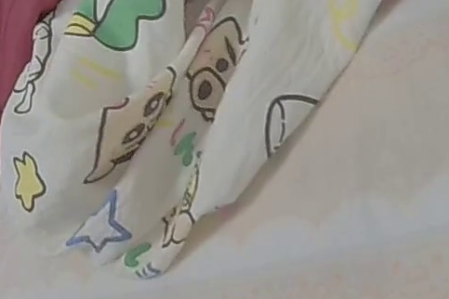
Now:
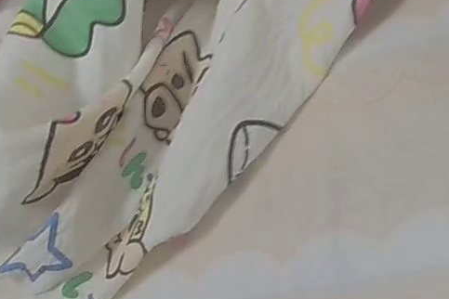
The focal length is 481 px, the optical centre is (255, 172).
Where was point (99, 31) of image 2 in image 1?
[144, 24]
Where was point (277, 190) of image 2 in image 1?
[312, 160]
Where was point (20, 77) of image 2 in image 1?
[76, 71]
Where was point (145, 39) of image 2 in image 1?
[188, 28]
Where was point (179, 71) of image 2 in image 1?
[223, 55]
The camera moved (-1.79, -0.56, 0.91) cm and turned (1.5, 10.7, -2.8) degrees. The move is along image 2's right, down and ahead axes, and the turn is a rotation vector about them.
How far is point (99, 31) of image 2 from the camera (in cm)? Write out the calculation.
In image 1: (144, 24)
Lens distortion: too large to triangulate
Estimated depth ≈ 15.5 cm
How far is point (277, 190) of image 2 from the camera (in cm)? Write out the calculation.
In image 1: (312, 160)
Lens distortion: small
Without the rotation = (312, 160) rotated by (-1.5, -10.7, 2.8) degrees = (222, 173)
Shift in x = 222 − 277 = -55 px
Pixels from centre = 222 − 255 = -33 px
Depth = (focal length × move right − pixels from centre × move ahead) / shift = (481 × (-1.79) − (-33) × 0.91) / (-55) = (-860.99 − (-30.03)) / (-55) = -830.96 / (-55) = 15.1 cm
